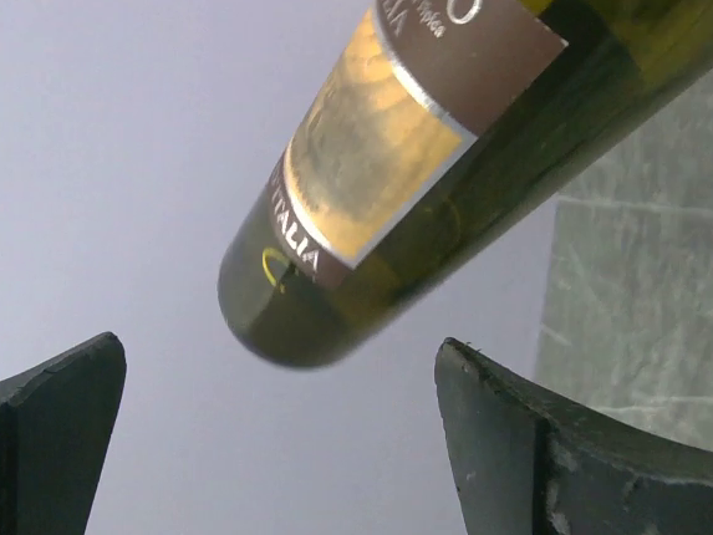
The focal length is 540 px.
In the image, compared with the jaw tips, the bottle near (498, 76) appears higher.
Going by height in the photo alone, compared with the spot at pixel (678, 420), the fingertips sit higher.
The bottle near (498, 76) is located 8.6 cm from the end effector's fingertips.
